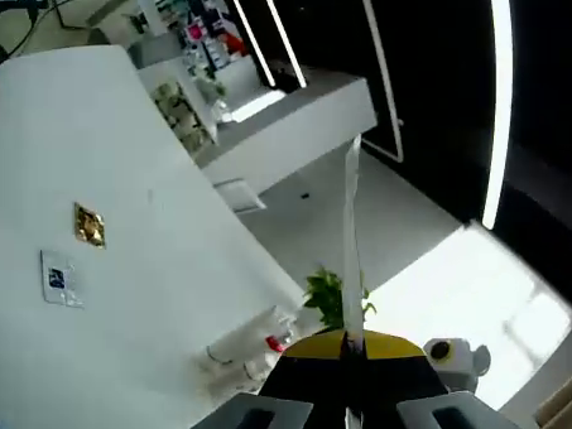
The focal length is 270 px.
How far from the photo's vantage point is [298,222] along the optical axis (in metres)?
3.39

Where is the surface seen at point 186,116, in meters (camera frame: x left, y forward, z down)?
(1.633, 3.821, -1.500)

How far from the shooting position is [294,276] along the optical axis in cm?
297.2

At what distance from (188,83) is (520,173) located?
3.43 metres

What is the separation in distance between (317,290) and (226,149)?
2.10 meters

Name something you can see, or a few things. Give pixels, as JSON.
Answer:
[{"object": "thin white strip", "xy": [352, 235]}, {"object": "clear packet", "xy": [61, 279]}, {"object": "green plant", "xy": [336, 298]}, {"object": "gold packet", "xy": [89, 225]}]

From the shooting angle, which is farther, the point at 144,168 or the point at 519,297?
the point at 519,297

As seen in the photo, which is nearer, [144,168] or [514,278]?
[144,168]

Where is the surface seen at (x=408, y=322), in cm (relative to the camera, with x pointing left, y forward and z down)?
(-110.6, 216.7, 102.6)

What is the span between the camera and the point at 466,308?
1.97m

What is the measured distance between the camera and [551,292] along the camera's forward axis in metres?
1.54

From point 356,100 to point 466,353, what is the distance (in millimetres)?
3090

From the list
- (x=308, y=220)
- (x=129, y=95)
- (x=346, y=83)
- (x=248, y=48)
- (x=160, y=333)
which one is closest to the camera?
(x=160, y=333)

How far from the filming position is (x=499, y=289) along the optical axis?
1.89 m

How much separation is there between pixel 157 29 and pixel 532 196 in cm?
388.3

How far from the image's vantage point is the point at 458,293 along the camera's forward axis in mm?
2091

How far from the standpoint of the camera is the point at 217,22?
12.525 feet

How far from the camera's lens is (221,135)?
306.6 centimetres
